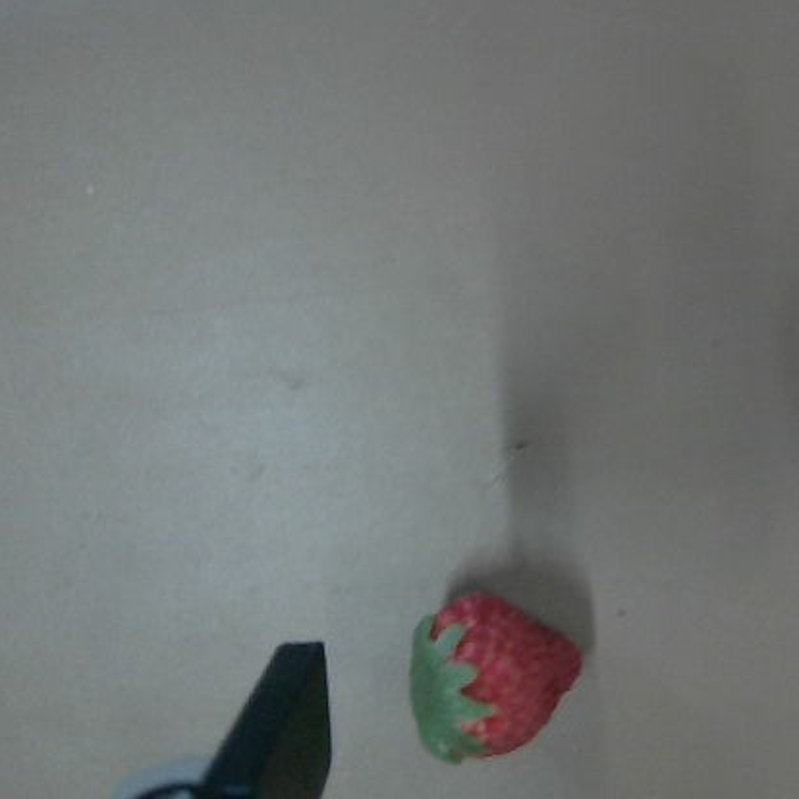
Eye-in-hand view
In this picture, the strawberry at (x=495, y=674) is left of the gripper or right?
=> left
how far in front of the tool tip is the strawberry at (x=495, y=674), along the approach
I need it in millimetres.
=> 17
